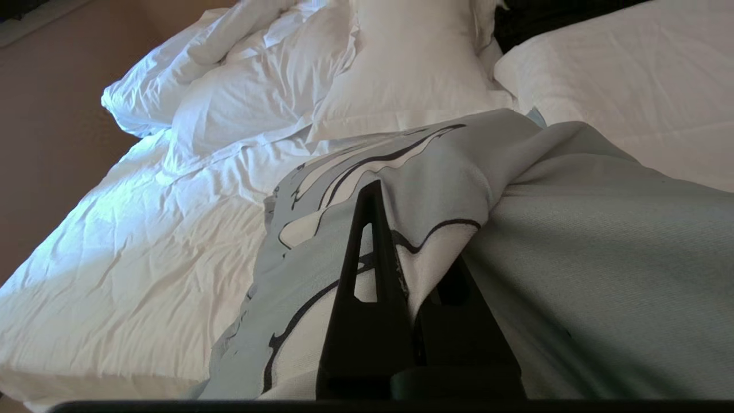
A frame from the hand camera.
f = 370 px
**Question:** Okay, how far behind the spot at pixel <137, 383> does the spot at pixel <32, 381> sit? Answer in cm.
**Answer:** 22.6 centimeters

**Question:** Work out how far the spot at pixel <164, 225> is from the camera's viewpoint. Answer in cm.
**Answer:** 101.3 centimeters

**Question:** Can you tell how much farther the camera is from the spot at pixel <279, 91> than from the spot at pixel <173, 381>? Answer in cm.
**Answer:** 36.6 centimeters

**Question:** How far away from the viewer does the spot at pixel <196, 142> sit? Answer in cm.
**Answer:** 115.9 centimeters

